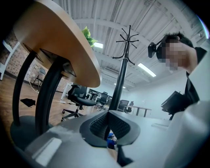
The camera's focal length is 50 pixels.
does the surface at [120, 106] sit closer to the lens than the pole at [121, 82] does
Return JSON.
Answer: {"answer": false}
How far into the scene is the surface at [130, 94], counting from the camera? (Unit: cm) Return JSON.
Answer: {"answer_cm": 475.8}
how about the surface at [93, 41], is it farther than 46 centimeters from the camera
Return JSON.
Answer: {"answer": false}
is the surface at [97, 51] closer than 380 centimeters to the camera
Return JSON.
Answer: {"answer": true}
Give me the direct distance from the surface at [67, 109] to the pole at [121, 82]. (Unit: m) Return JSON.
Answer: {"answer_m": 1.300}
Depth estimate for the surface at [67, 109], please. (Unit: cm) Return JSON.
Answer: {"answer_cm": 88.9}
